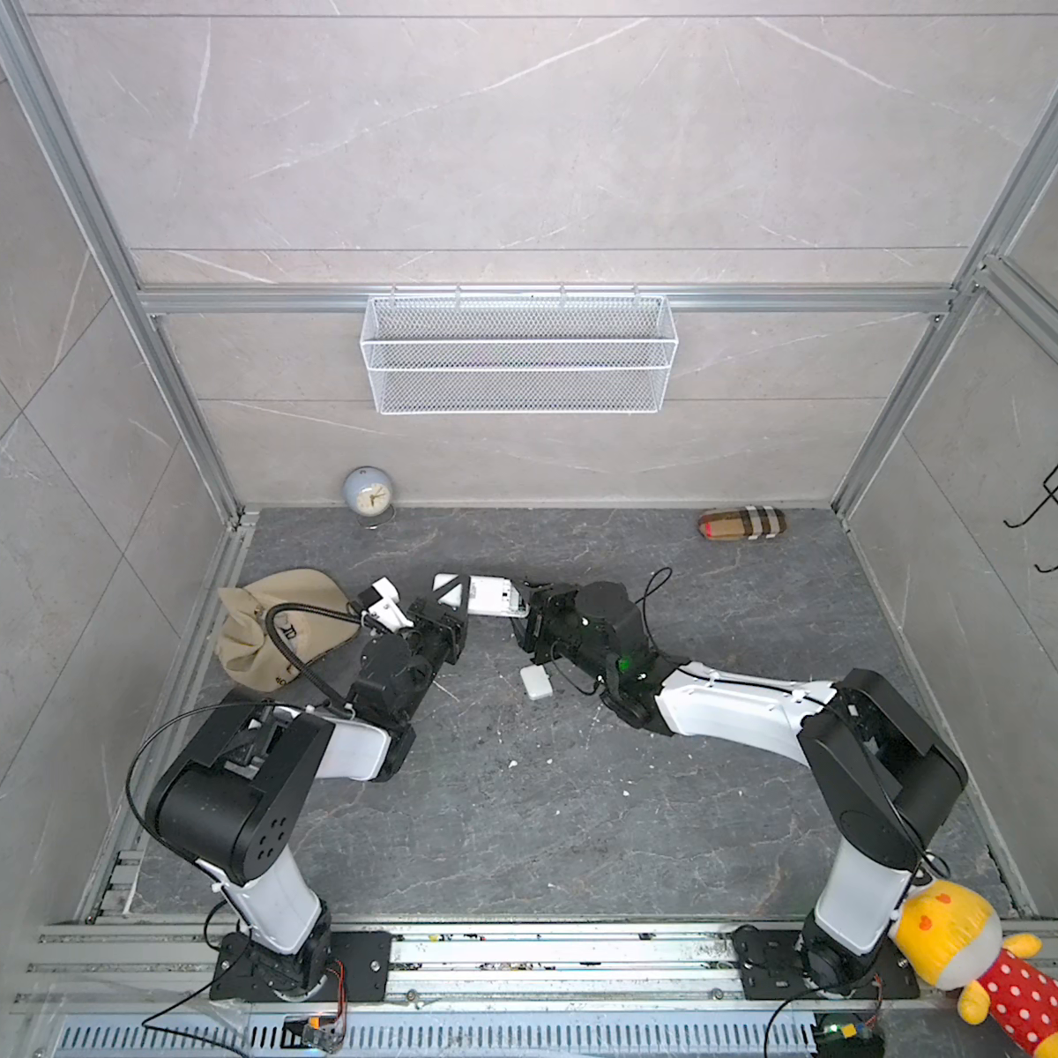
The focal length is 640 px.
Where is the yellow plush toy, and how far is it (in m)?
(951, 933), 0.709 m
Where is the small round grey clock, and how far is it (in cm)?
(368, 489), 115.9 cm
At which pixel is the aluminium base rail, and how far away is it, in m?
(616, 992), 0.741 m
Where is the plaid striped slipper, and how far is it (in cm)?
(755, 523), 116.2 cm
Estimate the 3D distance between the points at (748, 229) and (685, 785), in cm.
76.6
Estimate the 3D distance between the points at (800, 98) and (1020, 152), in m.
0.30
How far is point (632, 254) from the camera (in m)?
0.90
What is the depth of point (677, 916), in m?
0.80
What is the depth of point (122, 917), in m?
0.80
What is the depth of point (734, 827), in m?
0.86
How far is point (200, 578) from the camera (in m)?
1.18
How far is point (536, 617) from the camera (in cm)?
79.1
